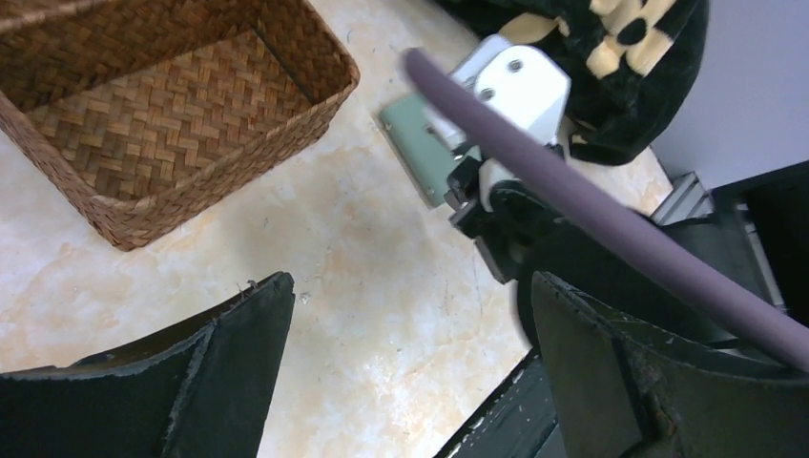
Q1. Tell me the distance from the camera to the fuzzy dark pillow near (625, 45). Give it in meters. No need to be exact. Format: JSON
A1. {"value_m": 0.42}

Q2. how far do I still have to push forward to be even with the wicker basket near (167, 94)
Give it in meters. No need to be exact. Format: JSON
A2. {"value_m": 0.19}

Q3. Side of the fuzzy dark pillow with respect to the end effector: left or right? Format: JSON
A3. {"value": "right"}

